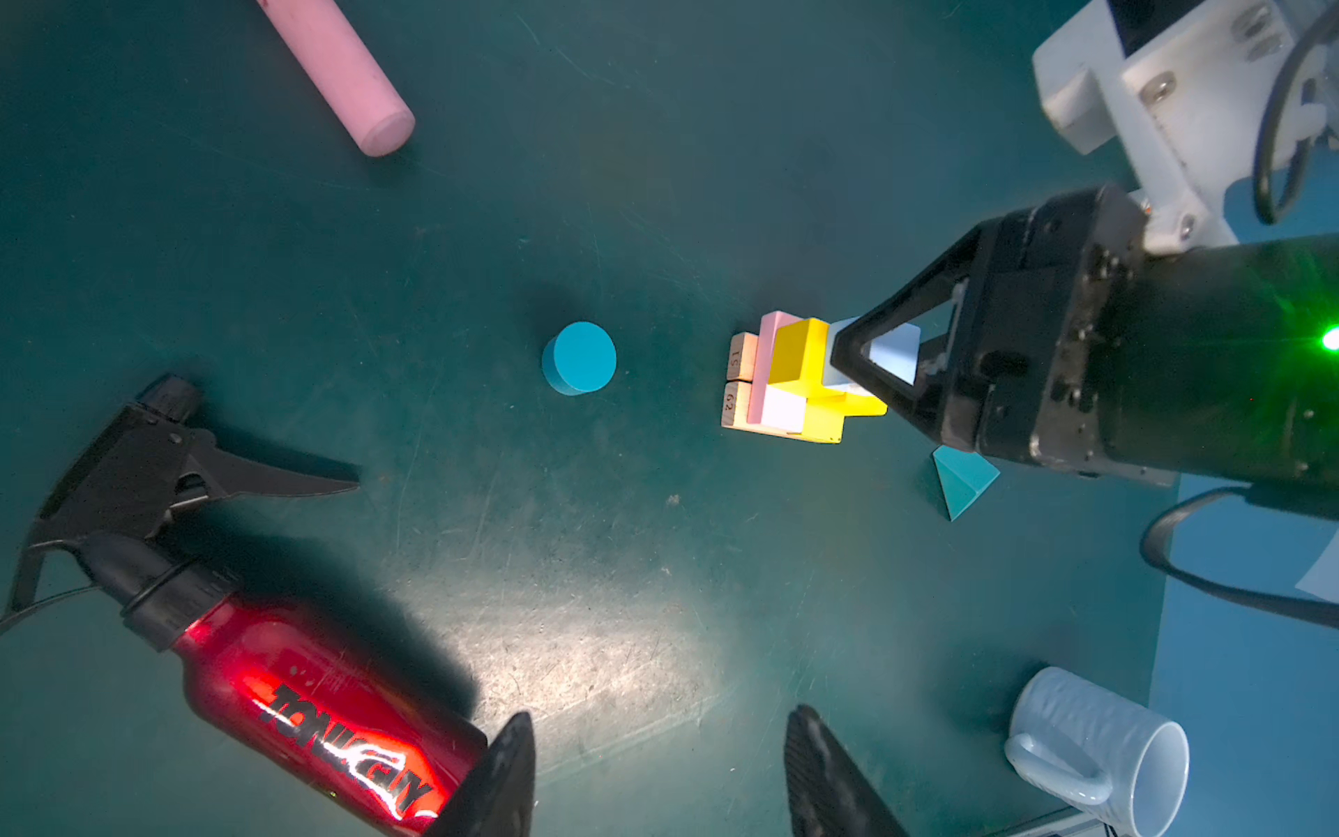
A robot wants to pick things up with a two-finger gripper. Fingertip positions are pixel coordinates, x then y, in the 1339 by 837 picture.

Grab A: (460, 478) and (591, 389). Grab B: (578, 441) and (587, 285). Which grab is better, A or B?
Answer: B

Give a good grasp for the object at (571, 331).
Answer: [[550, 310], [595, 412]]

